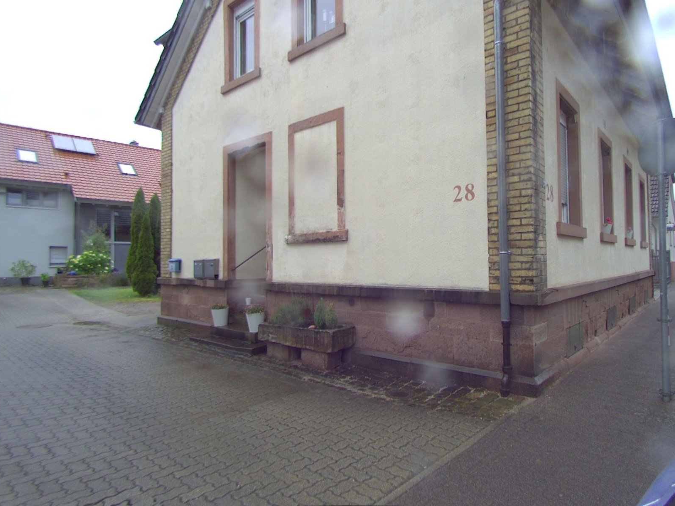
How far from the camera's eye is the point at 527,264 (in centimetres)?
464

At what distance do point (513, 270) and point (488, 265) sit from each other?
33 centimetres

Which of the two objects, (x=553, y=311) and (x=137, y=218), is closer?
(x=553, y=311)

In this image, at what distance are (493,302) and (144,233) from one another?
16.0 m

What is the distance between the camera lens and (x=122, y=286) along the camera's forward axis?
21.5m

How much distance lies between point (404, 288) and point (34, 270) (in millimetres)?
25708

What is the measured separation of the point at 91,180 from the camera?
2662 cm

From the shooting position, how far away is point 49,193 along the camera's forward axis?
27.0m

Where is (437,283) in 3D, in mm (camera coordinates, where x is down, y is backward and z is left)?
(393, -5467, -1321)

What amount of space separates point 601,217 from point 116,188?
27212mm

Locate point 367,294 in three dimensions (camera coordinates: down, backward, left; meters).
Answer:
(0.58, -6.09, -0.44)

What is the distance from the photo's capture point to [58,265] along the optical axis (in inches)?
1008

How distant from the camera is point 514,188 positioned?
473 cm

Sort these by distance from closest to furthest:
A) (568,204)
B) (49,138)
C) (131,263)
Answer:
(568,204), (131,263), (49,138)

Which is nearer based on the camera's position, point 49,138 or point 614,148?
point 614,148

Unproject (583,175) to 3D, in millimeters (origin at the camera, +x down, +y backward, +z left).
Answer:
(-1164, -6397, -3850)

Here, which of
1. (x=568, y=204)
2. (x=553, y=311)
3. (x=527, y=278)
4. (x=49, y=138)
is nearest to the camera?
(x=527, y=278)

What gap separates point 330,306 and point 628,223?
8.72 m

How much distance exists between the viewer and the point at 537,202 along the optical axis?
4660 mm

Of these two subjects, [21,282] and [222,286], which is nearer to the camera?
[222,286]

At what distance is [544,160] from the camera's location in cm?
485

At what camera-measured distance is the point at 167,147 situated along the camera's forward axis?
35.0ft

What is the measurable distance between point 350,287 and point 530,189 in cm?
288
